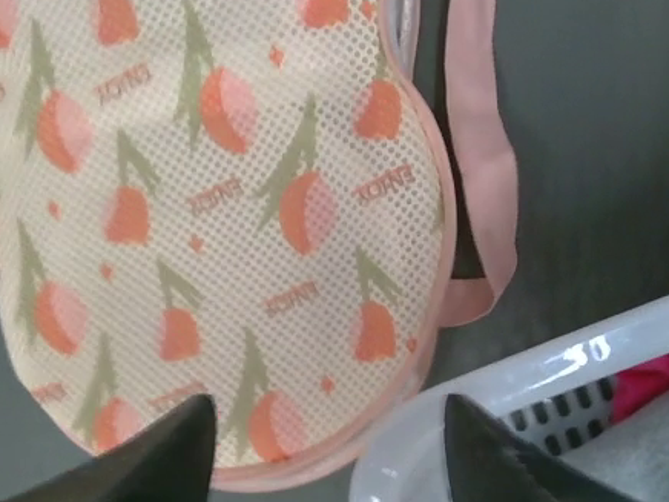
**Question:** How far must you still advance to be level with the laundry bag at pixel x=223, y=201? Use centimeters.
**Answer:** approximately 10.5 centimeters

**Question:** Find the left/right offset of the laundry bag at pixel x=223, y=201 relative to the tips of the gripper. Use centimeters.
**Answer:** 4.2 centimeters to the left

